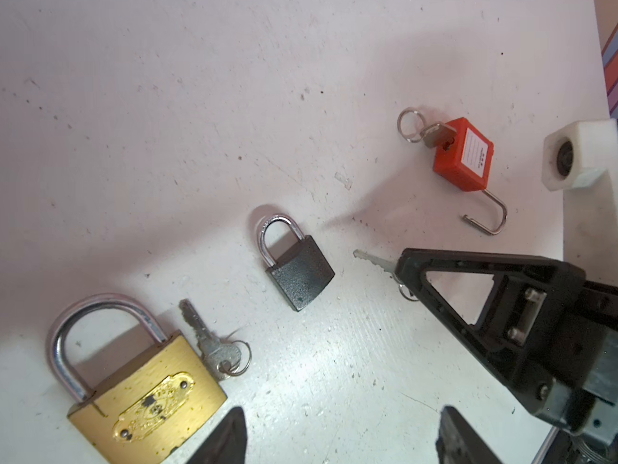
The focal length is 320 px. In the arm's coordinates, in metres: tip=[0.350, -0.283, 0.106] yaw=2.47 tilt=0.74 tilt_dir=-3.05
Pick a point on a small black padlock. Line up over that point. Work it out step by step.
Small black padlock: at (300, 271)
Where the gripper would land: (246, 352)
Error right in the image: about 0.027 m
Error up in the image: about 0.040 m
Image right, in the arm's axes = (cos(yaw), sin(yaw)) = (cos(2.47), sin(2.47)) = (-0.783, 0.622)
Image up, in the arm's axes = (-sin(yaw), cos(yaw)) = (-0.622, -0.783)
Move = error right * image right + error up * image up = 0.027 * (-0.783, 0.622) + 0.040 * (-0.622, -0.783) = (-0.046, -0.015) m
Target = tip + move = (0.350, -0.283) + (-0.046, -0.015) = (0.304, -0.298) m
Length of the move = sqrt((-0.046)^2 + (-0.015)^2) = 0.048 m
Lined up to begin with (within 0.02 m)? 0.048 >= 0.02, so no
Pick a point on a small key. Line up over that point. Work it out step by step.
Small key: at (222, 353)
Where the gripper would land: (246, 352)
Error right in the image: about -0.012 m
Error up in the image: about 0.001 m
Image right, in the arm's axes = (cos(yaw), sin(yaw)) = (cos(2.47), sin(2.47)) = (-0.783, 0.622)
Image up, in the arm's axes = (-sin(yaw), cos(yaw)) = (-0.622, -0.783)
Move = error right * image right + error up * image up = -0.012 * (-0.783, 0.622) + 0.001 * (-0.622, -0.783) = (0.009, -0.008) m
Target = tip + move = (0.350, -0.283) + (0.009, -0.008) = (0.359, -0.291) m
Length of the move = sqrt(0.009^2 + (-0.008)^2) = 0.012 m
Lined up to begin with (within 0.02 m)? 0.012 < 0.02, so yes
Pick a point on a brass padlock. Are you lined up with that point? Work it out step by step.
Brass padlock: at (159, 397)
Where the gripper would land: (246, 352)
Error right in the image: about -0.042 m
Error up in the image: about -0.009 m
Image right, in the arm's axes = (cos(yaw), sin(yaw)) = (cos(2.47), sin(2.47)) = (-0.783, 0.622)
Image up, in the arm's axes = (-sin(yaw), cos(yaw)) = (-0.622, -0.783)
Move = error right * image right + error up * image up = -0.042 * (-0.783, 0.622) + (-0.009) * (-0.622, -0.783) = (0.038, -0.019) m
Target = tip + move = (0.350, -0.283) + (0.038, -0.019) = (0.388, -0.302) m
Length of the move = sqrt(0.038^2 + (-0.019)^2) = 0.042 m
Lined up (within 0.02 m)? 0.042 >= 0.02, so no
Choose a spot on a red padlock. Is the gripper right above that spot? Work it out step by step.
Red padlock: at (463, 160)
Where the gripper would land: (246, 352)
Error right in the image: about 0.158 m
Error up in the image: about 0.116 m
Image right, in the arm's axes = (cos(yaw), sin(yaw)) = (cos(2.47), sin(2.47)) = (-0.783, 0.622)
Image up, in the arm's axes = (-sin(yaw), cos(yaw)) = (-0.622, -0.783)
Move = error right * image right + error up * image up = 0.158 * (-0.783, 0.622) + 0.116 * (-0.622, -0.783) = (-0.196, 0.007) m
Target = tip + move = (0.350, -0.283) + (-0.196, 0.007) = (0.154, -0.276) m
Length of the move = sqrt((-0.196)^2 + 0.007^2) = 0.196 m
Lined up (within 0.02 m)? 0.196 >= 0.02, so no
